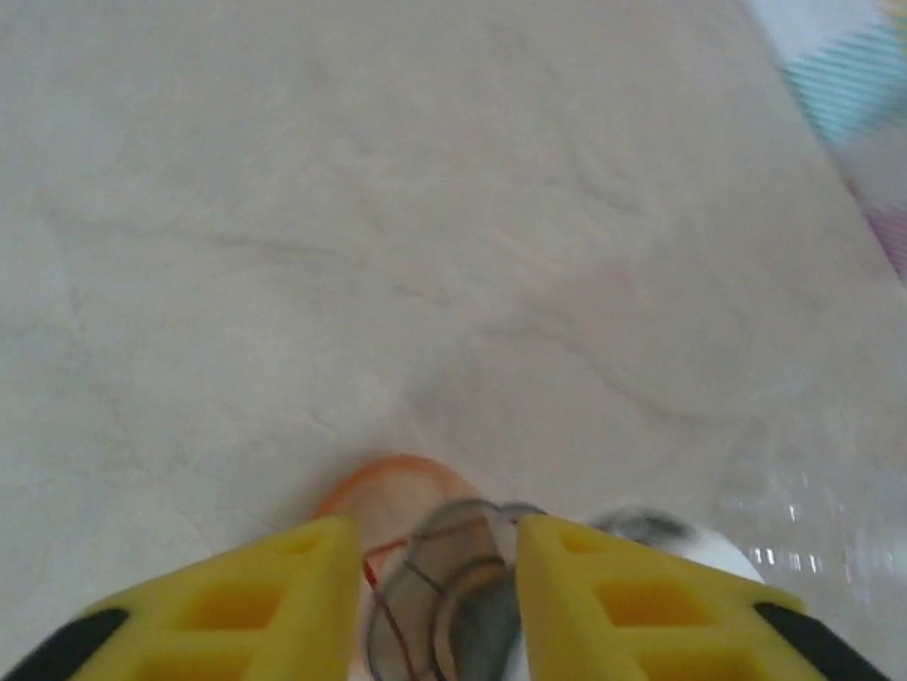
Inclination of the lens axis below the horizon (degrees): 58
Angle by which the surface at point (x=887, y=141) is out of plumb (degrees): 1
